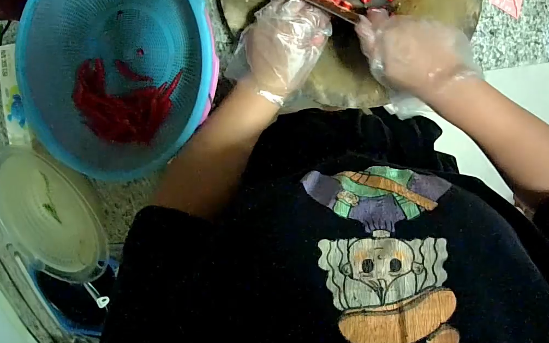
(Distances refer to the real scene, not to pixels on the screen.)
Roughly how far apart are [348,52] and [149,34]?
0.868ft

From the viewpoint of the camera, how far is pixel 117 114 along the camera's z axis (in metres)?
0.438

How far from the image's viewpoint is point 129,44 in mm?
401

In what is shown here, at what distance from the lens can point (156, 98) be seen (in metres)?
0.431

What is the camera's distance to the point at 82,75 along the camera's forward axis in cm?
41.2

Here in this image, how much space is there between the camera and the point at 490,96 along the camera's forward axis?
26.5 centimetres

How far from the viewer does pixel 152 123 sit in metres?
0.445

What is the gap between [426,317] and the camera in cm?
16.0

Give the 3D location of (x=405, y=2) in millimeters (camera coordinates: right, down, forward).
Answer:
(165, -213, 363)

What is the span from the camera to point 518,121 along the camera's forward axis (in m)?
0.261

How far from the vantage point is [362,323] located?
17.0cm

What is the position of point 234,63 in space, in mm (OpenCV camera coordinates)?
(-49, -125, 377)

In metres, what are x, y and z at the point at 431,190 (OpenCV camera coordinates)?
(0.109, 0.016, 0.217)

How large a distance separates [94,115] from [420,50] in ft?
1.432

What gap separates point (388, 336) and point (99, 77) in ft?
1.494

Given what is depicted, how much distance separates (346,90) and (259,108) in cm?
11.9

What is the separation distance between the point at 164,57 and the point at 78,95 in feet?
0.495
